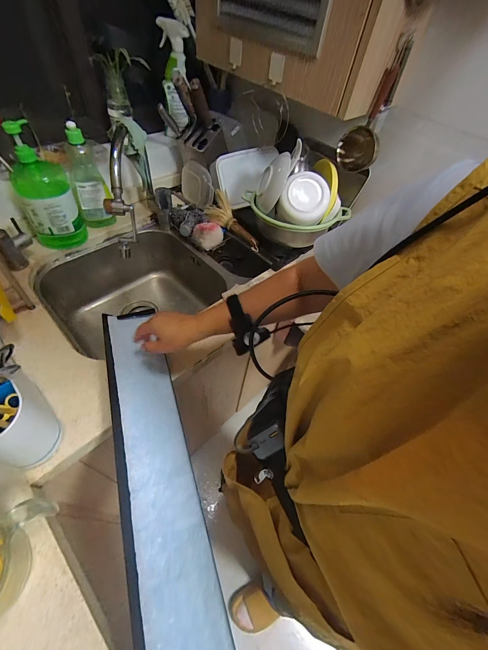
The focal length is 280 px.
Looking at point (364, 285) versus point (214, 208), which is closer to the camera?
point (364, 285)

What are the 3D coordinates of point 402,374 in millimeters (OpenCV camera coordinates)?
(113, 35, 200)

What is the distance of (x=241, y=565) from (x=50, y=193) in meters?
1.312

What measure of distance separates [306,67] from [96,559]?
115.1cm

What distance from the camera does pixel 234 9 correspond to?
1.919 ft

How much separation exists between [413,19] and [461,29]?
9.3cm

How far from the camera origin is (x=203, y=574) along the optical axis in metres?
0.369

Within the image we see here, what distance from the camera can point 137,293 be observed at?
0.920 m

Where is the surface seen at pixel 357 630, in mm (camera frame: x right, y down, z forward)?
(91, 247, 225)

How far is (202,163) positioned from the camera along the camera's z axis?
821 millimetres

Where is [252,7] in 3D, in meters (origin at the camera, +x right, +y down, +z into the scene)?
(0.018, -0.634, 0.557)

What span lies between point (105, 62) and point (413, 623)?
40.28 inches

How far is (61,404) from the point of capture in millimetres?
486

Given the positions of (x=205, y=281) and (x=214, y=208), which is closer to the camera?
(x=214, y=208)

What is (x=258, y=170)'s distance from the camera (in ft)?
2.726

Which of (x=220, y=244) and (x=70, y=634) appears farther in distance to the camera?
(x=220, y=244)

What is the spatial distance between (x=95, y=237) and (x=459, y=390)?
85.6 cm

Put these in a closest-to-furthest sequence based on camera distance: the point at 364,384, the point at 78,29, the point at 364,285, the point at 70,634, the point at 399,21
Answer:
the point at 364,384 < the point at 364,285 < the point at 70,634 < the point at 399,21 < the point at 78,29

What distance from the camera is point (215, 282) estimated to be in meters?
0.888

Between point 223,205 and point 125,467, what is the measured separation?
0.670 metres

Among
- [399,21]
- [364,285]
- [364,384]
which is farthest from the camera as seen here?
[399,21]

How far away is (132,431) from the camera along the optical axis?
0.472 m

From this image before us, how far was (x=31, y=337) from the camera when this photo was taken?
575mm
